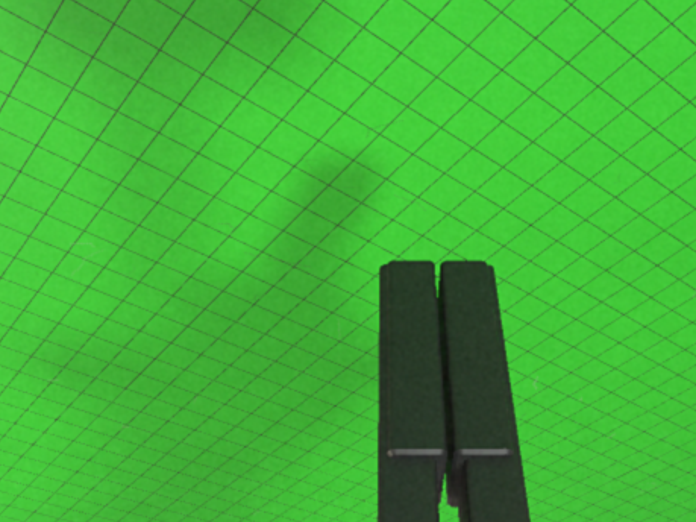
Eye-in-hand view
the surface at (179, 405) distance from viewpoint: 32 centimeters
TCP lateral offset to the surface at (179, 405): Left by 10 centimeters
